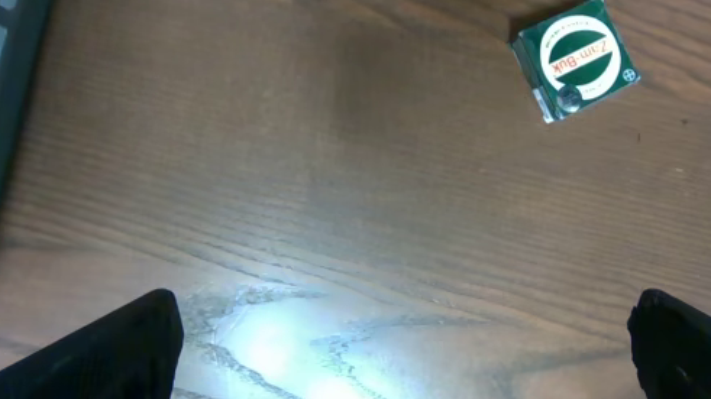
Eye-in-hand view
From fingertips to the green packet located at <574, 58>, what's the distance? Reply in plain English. 26 cm, roughly.
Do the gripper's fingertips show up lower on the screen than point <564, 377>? No.
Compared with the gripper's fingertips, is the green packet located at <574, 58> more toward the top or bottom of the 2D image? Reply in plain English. The green packet located at <574, 58> is closer to the top edge than the gripper's fingertips.
